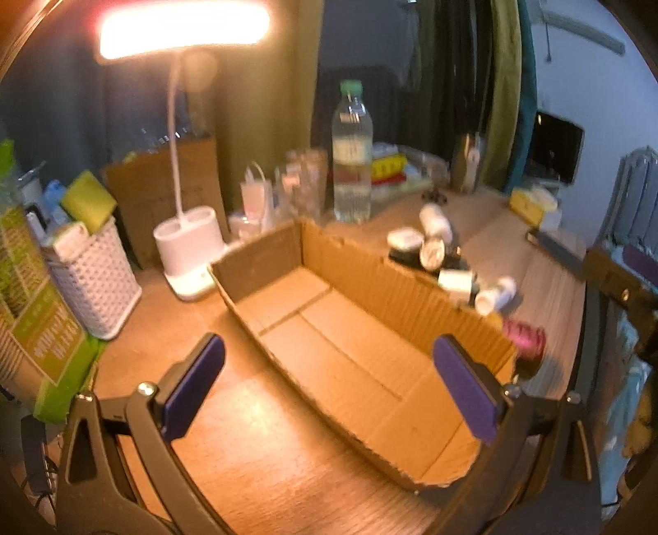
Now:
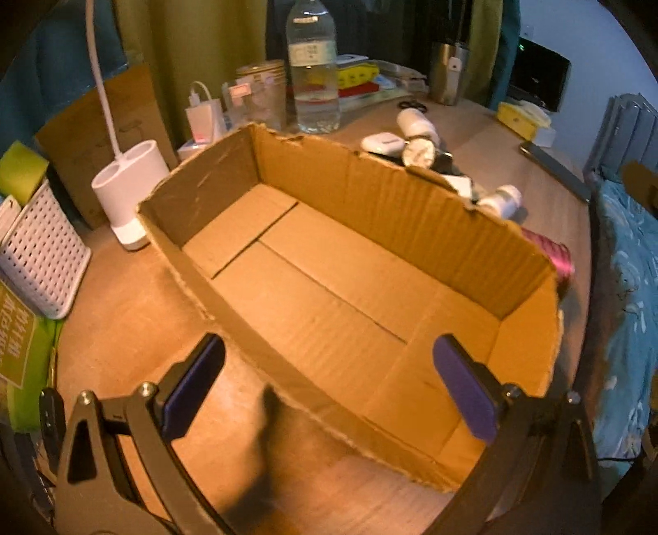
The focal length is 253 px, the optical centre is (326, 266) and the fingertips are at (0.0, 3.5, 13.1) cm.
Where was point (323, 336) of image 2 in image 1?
[341, 389]
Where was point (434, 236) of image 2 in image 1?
[430, 325]
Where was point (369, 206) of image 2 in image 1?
[386, 299]
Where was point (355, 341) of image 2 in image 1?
[363, 395]
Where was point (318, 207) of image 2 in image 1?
[347, 294]
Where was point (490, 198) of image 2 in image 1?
[487, 291]
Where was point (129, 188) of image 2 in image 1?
[187, 245]
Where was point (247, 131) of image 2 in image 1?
[299, 226]
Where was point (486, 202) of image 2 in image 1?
[482, 295]
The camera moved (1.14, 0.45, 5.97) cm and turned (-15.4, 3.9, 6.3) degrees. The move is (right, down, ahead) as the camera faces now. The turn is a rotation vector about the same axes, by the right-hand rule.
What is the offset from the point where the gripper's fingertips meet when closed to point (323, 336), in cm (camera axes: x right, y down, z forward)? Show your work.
Match in image 1: (341, 389)
Lens distortion: too large to triangulate
Depth by eye ≈ 15.4 cm
Right of the camera = (x - centre x) · depth / focal length = (323 - 326) · 15.4 / 253 = -0.2 cm
Down from the camera = (y - centre y) · depth / focal length = (336 - 266) · 15.4 / 253 = 4.3 cm
From the fingertips = (right, down, depth) - fingertips = (-0.2, 4.3, 15.4) - (0.0, 3.5, 13.1) = (-0.2, 0.8, 2.3) cm
Between the fingers? no
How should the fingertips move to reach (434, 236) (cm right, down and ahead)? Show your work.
Match in image 1: (430, 325)
Lens distortion: too large to triangulate
Depth by eye ≈ 15.3 cm
Right of the camera ≈ 7.0 cm
Down from the camera ≈ -2.0 cm
From the fingertips = (right, down, depth) - fingertips = (7.0, -2.0, 15.3) - (0.0, 3.5, 13.1) = (7.0, -5.5, 2.2) cm
Between the fingers? no
